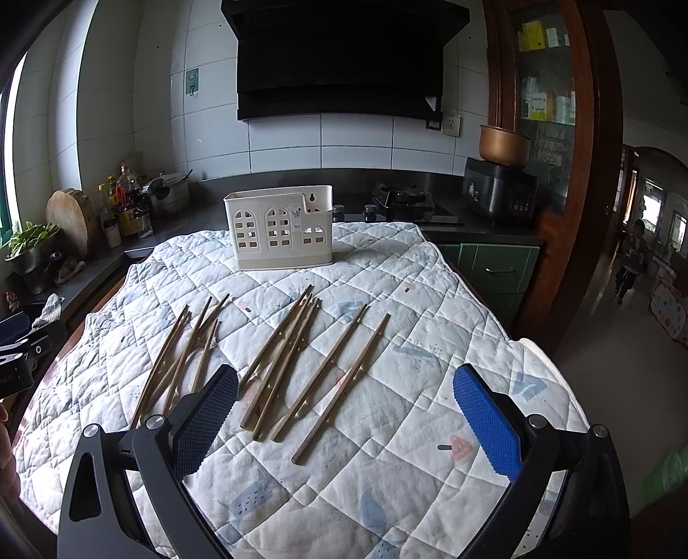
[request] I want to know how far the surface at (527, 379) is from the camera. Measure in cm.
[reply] Roughly 24.3cm from the viewpoint.
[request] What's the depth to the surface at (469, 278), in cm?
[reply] About 86.4cm from the camera.
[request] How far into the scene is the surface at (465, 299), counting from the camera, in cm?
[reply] The depth is 40.2cm.
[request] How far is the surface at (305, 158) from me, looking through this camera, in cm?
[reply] Around 109.3cm.
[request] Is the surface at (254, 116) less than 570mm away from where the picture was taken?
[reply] No.
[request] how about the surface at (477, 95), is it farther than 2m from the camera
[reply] No.
